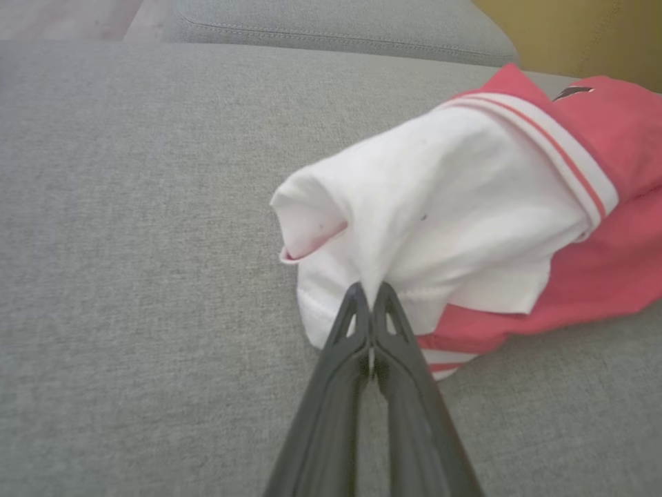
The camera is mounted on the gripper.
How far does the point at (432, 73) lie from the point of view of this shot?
Approx. 30.7 cm.
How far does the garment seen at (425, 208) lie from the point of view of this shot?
Approx. 10.1 cm.
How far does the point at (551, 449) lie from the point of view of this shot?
Approx. 11.0 cm.
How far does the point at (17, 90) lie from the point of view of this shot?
Approx. 22.4 cm.
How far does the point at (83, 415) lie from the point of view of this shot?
Approx. 10.9 cm.
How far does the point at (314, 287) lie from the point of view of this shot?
Approx. 11.9 cm.
